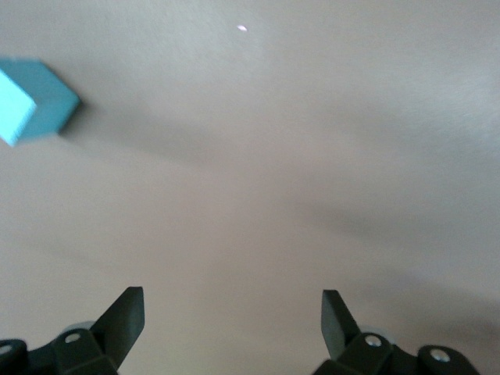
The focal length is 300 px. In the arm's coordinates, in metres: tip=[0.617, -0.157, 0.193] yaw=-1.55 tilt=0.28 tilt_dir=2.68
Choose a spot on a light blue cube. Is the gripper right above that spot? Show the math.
Light blue cube: pixel (37, 103)
Spot straight below the gripper: (265, 189)
Offset right in the picture ≈ -0.214 m
Offset up in the picture ≈ 0.100 m
Picture right, in the arm's axes = (cos(yaw), sin(yaw)) = (cos(-1.55), sin(-1.55)) = (0.021, -1.000)
Picture up, in the arm's axes = (-sin(yaw), cos(yaw)) = (1.000, 0.021)
Move = offset right × picture right + offset up × picture up = -0.214 × (0.021, -1.000) + 0.100 × (1.000, 0.021) = (0.096, 0.216) m
New position = tip + move = (0.617, -0.157) + (0.096, 0.216) = (0.713, 0.059) m
Distance to move = √(0.096² + 0.216²) = 0.236 m
Lined up (within 0.02 m)? 0.236 ≥ 0.02, so no
